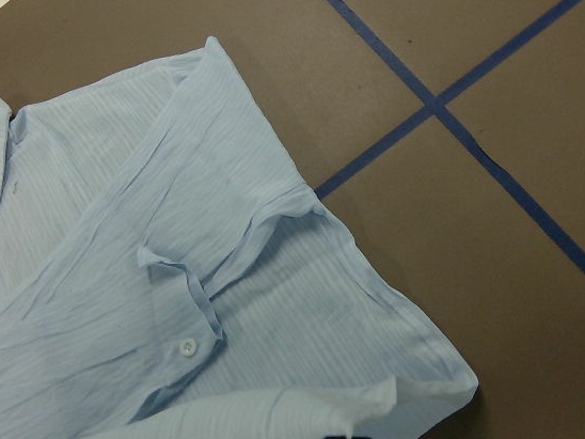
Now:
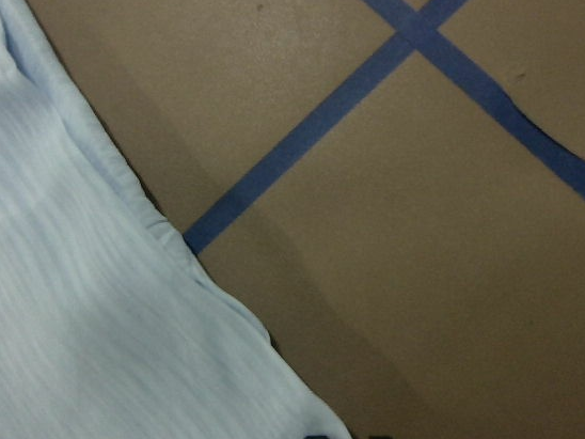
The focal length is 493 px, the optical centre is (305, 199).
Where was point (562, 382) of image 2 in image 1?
[484, 267]
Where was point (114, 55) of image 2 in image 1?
[283, 103]
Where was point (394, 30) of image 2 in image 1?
[424, 104]
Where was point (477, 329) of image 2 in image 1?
[449, 242]
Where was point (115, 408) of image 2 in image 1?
[274, 266]
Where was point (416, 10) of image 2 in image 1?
[435, 96]
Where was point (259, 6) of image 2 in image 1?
[359, 87]
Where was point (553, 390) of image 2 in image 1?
[480, 270]
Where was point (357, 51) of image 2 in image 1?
[405, 113]
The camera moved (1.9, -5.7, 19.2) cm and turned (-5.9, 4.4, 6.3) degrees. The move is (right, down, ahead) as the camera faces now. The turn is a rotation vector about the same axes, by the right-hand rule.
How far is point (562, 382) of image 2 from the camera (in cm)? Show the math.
Same point in image 1: (484, 267)
Lens distortion: small
With the camera's turn undone = (484, 267) rotated by (5.9, -4.4, -6.3) degrees = (445, 198)
Shift in y = 198 - 382 = -184 px
Pixels from centre = 198 - 199 = -1 px
Depth = (focal length × move down - pixels from centre × move ahead) / shift = (493 × (-5.7) - (-1) × 19.2) / (-184) = (-2810.1 - (-19.2)) / (-184) = -2790.9 / (-184) = 15.2 cm
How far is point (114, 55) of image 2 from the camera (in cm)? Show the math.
Same point in image 1: (283, 103)
Lens distortion: small
With the camera's turn undone = (283, 103) rotated by (5.9, -4.4, -6.3) degrees = (230, 53)
Shift in x = 230 - 114 = 116 px
Pixels from centre = 230 - 305 = -75 px
Depth = (focal length × move right - pixels from centre × move ahead) / shift = (493 × 1.9 - (-75) × 19.2) / 116 = (936.7 - (-1440)) / 116 = 2376.7 / 116 = 20.5 cm
